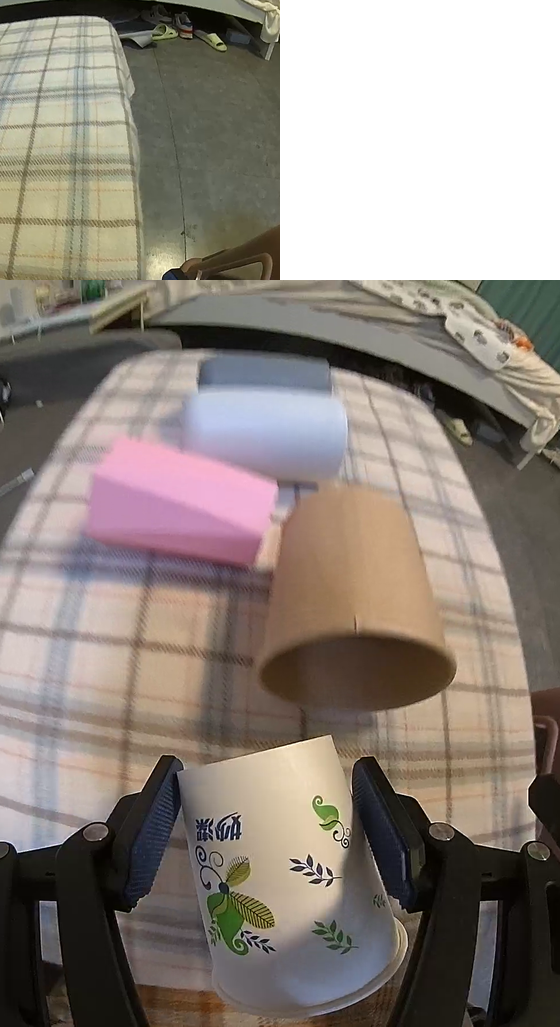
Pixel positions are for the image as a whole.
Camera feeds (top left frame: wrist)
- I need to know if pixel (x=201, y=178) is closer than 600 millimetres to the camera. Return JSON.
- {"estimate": false}
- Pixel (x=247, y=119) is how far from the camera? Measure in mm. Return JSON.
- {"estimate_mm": 1126}
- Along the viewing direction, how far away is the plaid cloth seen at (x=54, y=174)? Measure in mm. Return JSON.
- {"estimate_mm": 209}
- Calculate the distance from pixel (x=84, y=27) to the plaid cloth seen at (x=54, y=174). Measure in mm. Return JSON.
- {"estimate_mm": 308}
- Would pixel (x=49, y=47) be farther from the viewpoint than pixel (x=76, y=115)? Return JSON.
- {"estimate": true}
